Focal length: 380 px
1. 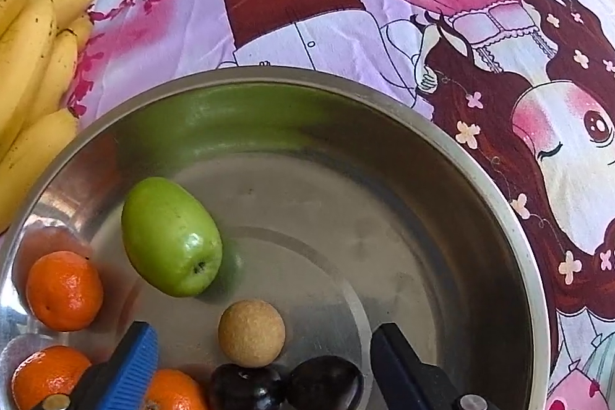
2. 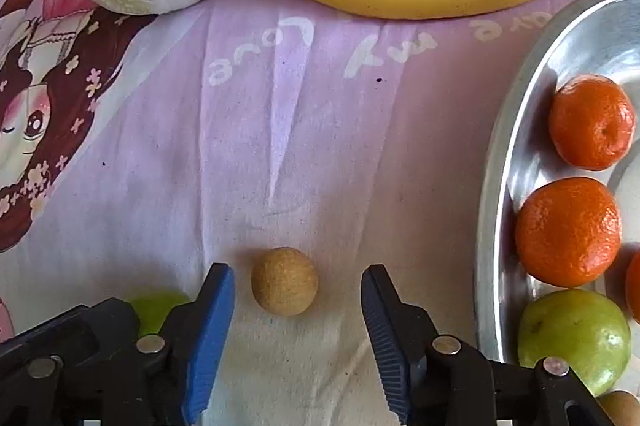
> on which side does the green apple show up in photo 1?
Left.
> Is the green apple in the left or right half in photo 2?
Right.
